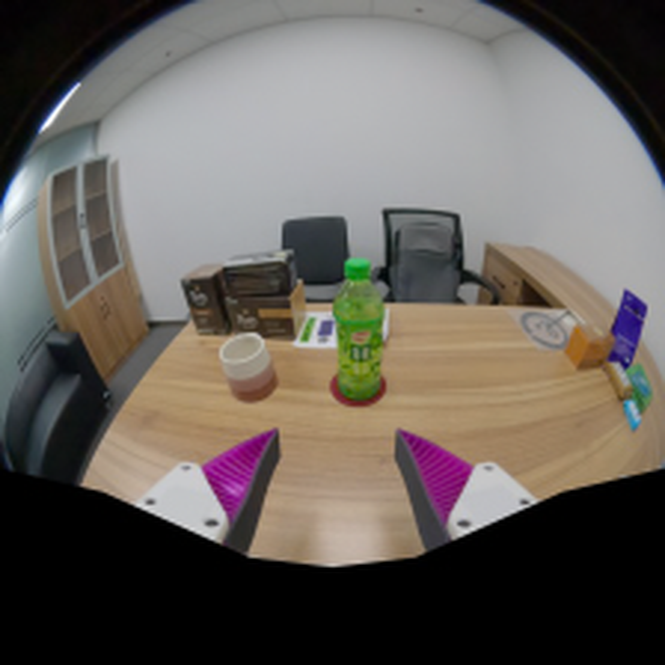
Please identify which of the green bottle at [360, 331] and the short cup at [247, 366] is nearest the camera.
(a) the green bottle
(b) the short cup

(a) the green bottle

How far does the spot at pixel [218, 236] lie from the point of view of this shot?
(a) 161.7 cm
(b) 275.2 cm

(a) 161.7 cm

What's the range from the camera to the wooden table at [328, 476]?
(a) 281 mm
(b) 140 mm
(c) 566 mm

(a) 281 mm

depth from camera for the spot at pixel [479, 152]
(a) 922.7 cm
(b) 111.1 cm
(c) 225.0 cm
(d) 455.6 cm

(b) 111.1 cm

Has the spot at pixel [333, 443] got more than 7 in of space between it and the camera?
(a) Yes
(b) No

(a) Yes

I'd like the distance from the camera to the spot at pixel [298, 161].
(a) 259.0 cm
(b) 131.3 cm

(b) 131.3 cm

